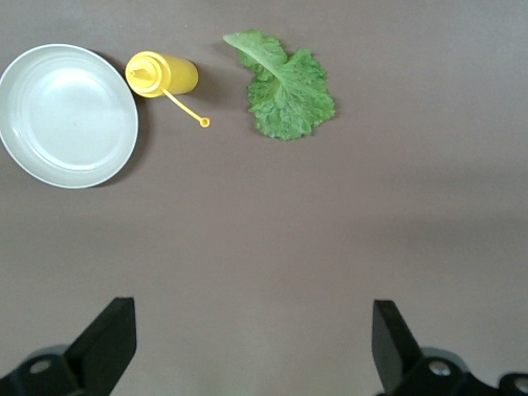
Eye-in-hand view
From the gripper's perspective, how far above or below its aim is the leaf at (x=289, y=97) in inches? Up by 4.0 in.
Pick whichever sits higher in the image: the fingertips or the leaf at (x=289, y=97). The leaf at (x=289, y=97).
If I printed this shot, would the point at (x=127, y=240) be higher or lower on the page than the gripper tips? Higher.
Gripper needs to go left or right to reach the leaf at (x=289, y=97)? Right.
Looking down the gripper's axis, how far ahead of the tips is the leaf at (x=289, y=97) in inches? 15.5 in.
